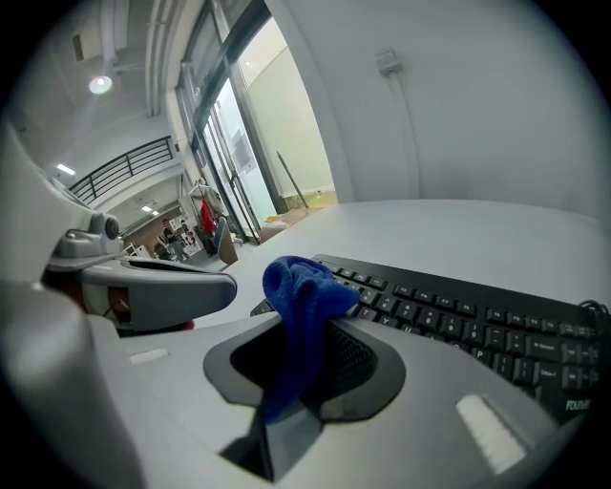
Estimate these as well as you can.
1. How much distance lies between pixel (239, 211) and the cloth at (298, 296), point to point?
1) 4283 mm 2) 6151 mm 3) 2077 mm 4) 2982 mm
4
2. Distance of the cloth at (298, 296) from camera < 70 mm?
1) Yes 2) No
2
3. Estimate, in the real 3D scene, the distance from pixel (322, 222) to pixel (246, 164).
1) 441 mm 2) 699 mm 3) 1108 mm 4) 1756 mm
4
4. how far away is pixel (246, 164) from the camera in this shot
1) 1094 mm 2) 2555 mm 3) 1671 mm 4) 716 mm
3
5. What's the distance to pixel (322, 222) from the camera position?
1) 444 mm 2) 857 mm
1
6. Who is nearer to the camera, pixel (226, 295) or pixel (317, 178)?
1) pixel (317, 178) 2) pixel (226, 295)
2
